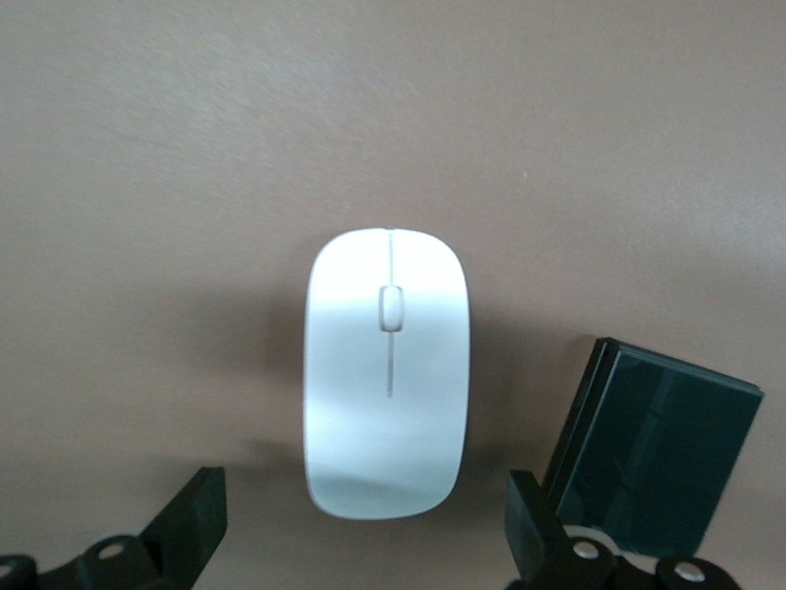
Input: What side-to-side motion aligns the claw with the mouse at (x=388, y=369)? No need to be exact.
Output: right by 8mm
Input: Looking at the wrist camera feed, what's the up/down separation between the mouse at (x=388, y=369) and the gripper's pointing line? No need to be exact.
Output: up by 40mm
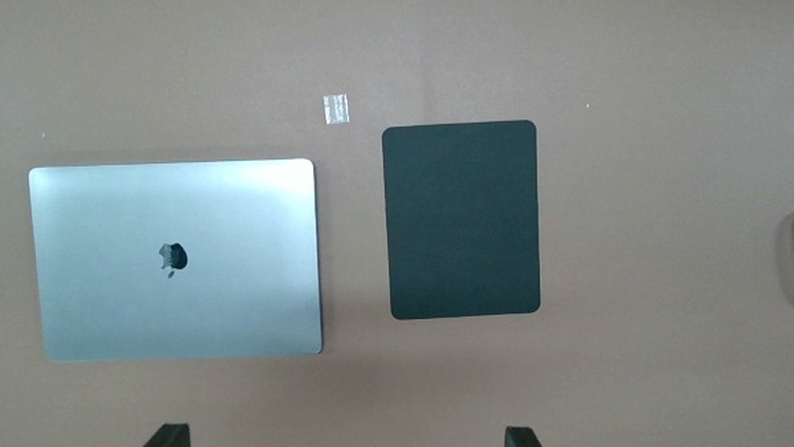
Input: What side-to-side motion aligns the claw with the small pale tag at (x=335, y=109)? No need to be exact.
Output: left by 39mm
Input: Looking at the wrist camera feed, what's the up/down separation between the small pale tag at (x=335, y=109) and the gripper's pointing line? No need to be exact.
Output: up by 160mm
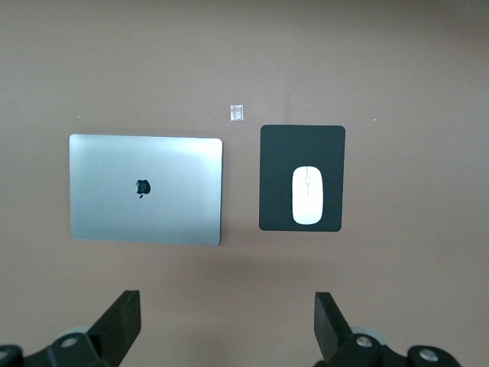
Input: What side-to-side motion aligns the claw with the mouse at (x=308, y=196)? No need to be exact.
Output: right by 128mm
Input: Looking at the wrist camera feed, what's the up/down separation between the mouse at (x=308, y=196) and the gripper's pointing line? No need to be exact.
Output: up by 8mm
